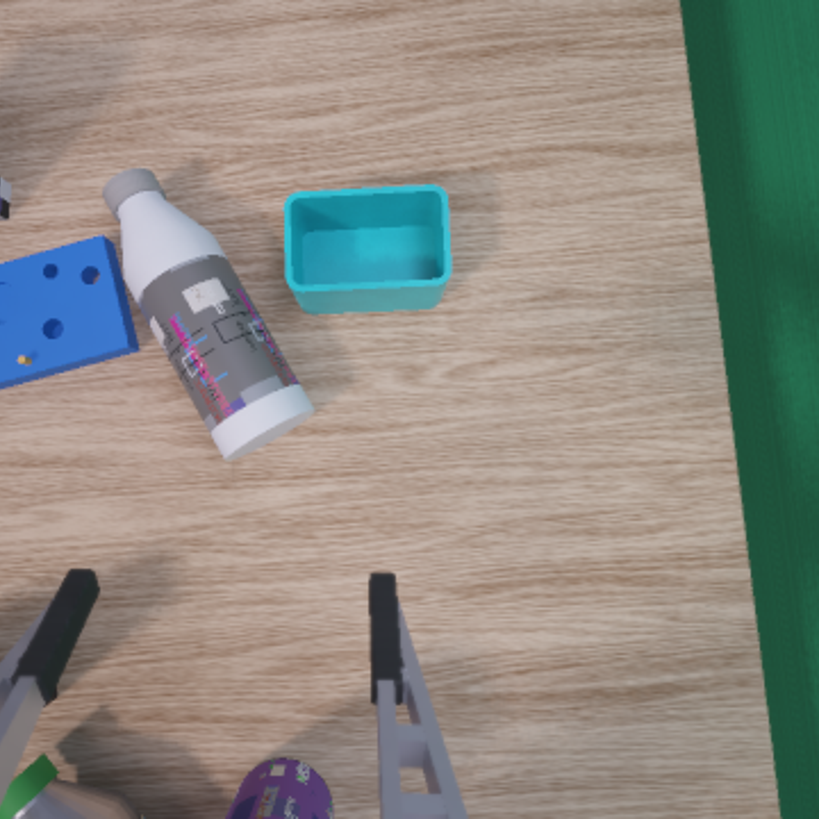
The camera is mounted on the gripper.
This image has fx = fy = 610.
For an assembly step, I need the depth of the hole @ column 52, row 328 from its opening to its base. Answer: Approx. 1.1 cm.
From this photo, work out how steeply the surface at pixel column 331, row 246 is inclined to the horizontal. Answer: Approx. 0°.
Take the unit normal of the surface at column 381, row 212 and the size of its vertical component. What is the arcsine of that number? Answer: Approx. 0°.
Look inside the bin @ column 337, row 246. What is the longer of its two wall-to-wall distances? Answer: Approx. 7.5 cm.
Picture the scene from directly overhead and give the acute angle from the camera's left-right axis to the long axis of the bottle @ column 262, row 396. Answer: Approx. 59°.
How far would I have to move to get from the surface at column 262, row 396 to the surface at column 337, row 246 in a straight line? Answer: Approx. 10.7 cm.
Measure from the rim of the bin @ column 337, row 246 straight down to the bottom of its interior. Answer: Approx. 4.6 cm.
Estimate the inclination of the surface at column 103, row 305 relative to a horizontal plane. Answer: Approx. 0°.
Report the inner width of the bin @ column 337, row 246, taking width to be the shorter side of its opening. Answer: Approx. 4.4 cm.
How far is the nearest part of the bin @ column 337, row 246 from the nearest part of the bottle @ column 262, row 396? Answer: Approx. 2.1 cm.
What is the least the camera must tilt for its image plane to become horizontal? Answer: Approx. 5°.
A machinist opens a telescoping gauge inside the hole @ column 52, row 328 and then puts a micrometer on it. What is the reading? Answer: Approx. 1.2 cm.
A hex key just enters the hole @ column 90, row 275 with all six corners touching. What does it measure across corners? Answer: Approx. 1.1 cm.
